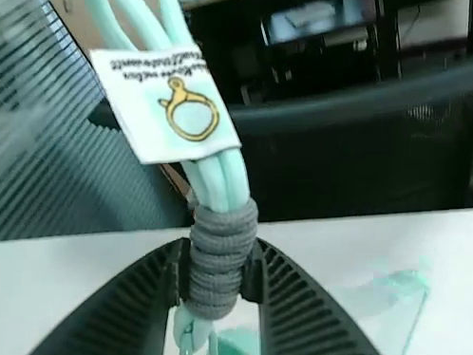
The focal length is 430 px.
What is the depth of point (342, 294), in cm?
46.3
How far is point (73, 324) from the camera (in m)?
0.094
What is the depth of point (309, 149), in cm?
53.3
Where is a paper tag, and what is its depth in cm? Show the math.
Location: (162, 94)
Edge pixels: (117, 120), (212, 78)
Apparent size = √((212 - 117)² + (120 - 78)²) = 104 px
Real size ≈ 2.8 cm
Distance from the camera = focal length × real size / apparent size = 430 × 2.8 / 104 = 11.6 cm
